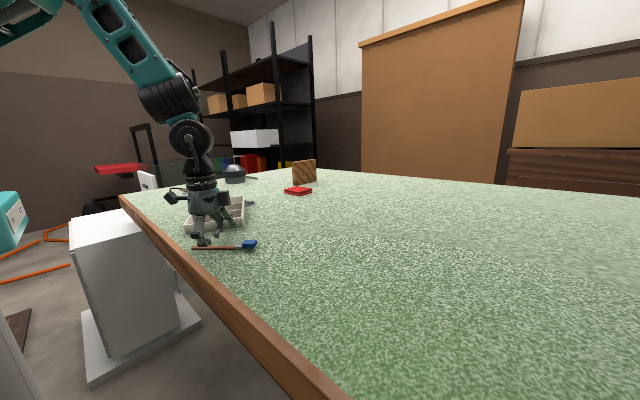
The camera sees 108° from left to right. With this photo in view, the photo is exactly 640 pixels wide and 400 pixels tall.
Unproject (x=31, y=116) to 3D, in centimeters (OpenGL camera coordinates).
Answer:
(-335.8, 97.2, -272.4)

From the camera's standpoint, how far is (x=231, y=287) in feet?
1.304

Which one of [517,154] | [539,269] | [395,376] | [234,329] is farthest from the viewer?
[517,154]

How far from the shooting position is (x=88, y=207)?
3057 mm

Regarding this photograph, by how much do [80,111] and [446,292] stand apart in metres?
4.388

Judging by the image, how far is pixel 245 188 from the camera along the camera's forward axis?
117.3 centimetres

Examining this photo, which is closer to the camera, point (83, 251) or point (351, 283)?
point (351, 283)

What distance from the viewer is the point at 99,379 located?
1.000 m

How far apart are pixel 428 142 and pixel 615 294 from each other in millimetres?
2267

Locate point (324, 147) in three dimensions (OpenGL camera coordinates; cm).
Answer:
(7.2, 83.7, -373.1)

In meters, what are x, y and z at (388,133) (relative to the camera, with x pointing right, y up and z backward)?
(0.777, 0.755, -2.655)

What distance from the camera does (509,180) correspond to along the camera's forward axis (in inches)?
54.40

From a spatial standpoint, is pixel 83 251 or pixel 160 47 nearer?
pixel 83 251

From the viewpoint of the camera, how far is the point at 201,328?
1.293 meters

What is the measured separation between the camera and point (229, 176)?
1.270m

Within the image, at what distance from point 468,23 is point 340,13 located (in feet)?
5.673

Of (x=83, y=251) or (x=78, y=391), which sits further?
(x=78, y=391)

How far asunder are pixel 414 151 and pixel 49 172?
4.372 meters

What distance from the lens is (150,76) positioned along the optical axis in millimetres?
402

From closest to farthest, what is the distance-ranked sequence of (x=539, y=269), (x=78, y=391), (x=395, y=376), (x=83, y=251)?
(x=395, y=376)
(x=539, y=269)
(x=83, y=251)
(x=78, y=391)

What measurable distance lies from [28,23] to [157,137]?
12.771ft

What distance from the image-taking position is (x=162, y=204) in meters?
0.939

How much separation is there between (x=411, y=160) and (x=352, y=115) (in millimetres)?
1160
